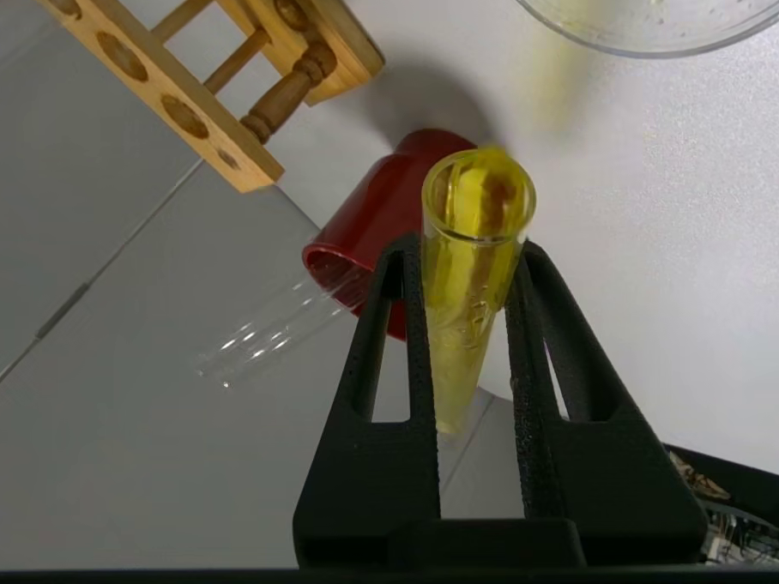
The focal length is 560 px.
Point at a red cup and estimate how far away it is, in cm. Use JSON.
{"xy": [378, 213], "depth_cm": 26.0}
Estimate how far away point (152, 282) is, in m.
0.413
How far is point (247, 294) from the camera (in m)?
0.460
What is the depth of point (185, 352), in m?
0.431
